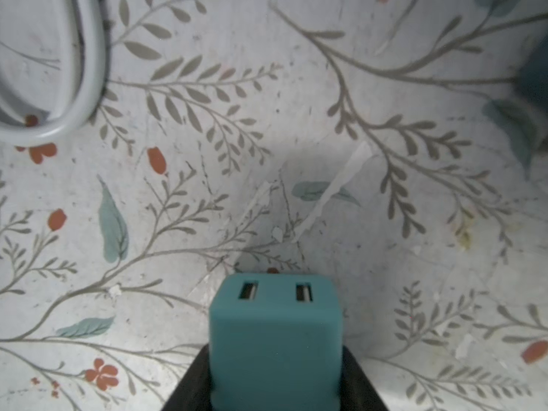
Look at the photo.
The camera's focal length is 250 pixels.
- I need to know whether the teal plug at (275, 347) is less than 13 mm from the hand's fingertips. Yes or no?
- No.
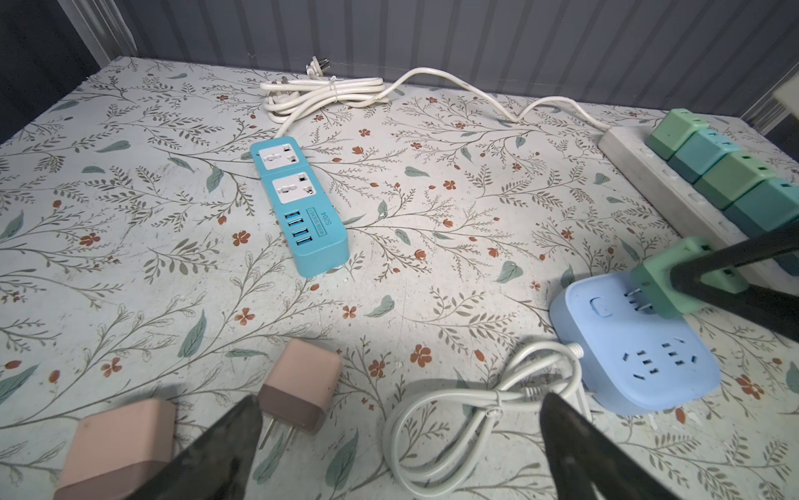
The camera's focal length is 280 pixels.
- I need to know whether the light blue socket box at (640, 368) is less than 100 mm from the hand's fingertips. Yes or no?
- No.
